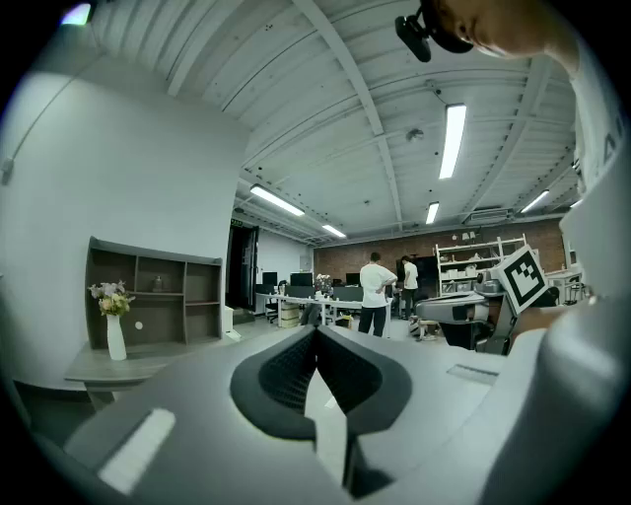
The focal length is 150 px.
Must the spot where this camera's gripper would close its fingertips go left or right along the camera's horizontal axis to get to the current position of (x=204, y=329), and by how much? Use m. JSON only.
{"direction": "left", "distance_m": 0.832}

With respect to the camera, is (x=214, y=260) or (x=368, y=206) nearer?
(x=214, y=260)

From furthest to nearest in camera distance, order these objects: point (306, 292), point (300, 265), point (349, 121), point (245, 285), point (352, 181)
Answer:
point (300, 265)
point (245, 285)
point (306, 292)
point (352, 181)
point (349, 121)

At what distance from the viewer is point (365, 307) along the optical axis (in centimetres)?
216.6

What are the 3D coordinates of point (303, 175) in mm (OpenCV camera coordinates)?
(-199, -1330, 2397)

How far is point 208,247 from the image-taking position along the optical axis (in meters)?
1.024

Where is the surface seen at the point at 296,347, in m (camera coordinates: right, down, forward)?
(-0.011, 0.057, 0.080)

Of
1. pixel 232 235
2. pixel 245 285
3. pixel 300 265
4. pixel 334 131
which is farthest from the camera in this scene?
pixel 300 265

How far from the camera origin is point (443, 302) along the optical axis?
156 millimetres

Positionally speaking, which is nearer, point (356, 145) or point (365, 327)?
point (356, 145)

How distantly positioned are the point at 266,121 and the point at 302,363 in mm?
2104

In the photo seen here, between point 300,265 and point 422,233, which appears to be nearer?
point 422,233

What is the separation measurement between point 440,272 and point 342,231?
327.6cm

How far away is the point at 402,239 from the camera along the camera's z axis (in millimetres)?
4581

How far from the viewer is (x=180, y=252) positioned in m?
0.843

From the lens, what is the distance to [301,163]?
211.2 centimetres

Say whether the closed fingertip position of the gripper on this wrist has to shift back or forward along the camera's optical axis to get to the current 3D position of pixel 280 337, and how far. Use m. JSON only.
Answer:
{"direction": "back", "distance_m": 0.025}

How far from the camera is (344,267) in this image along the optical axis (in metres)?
5.344

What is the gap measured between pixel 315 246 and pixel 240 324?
3741mm

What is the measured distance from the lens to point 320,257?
581.7 cm

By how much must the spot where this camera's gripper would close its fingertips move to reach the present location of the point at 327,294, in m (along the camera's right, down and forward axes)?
(0.248, 0.777, 2.730)

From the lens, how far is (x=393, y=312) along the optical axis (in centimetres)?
401.2

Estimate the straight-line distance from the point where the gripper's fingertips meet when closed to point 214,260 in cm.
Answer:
123.2

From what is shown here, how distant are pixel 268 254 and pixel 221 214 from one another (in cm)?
367.3

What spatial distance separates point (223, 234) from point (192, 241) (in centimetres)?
26.5

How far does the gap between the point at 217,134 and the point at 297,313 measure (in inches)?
144.73

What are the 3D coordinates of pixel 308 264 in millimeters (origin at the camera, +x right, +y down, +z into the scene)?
(-250, 485, 5596)
